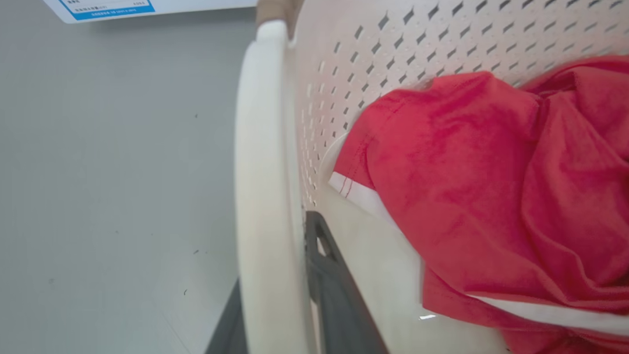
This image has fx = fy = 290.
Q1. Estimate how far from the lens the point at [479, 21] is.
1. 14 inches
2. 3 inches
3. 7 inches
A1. 3.

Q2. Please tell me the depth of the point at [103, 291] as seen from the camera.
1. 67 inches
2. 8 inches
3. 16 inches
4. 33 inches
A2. 2.

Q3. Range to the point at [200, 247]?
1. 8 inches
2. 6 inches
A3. 1.

